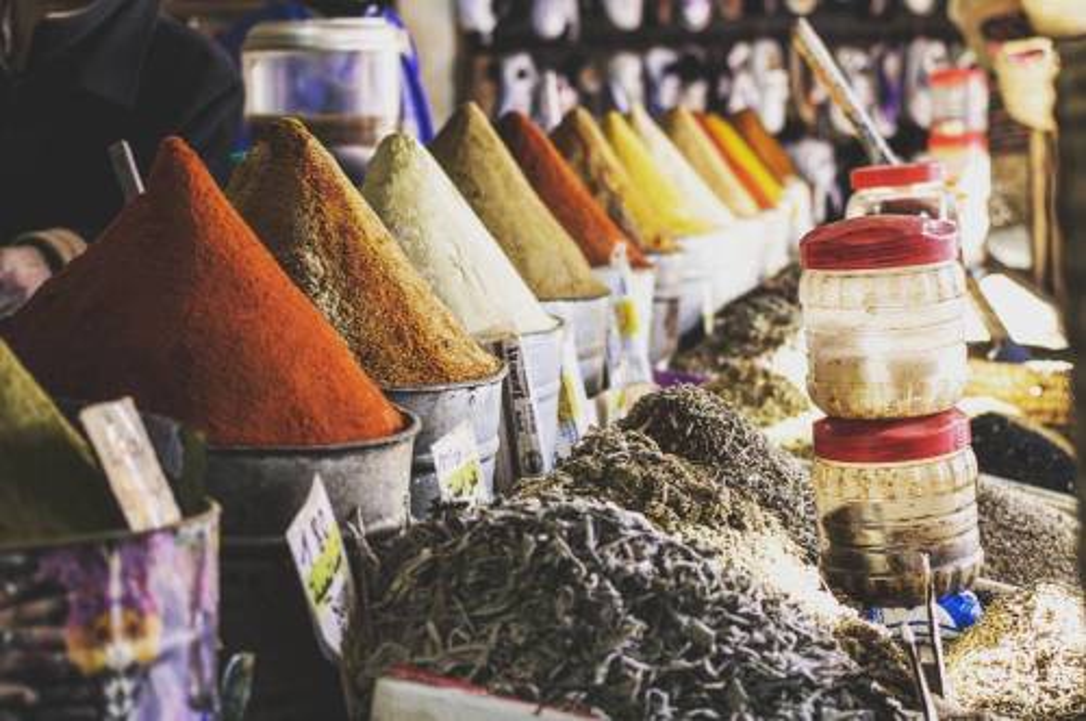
Depth comparison of the galvanized metal tub located at (294, 470) and pixel (507, 322): the farther is pixel (507, 322).
Pixel (263, 333) appears at a camera distance of 3.17 metres.
The camera is separated from pixel (941, 242) by 3.82 metres.
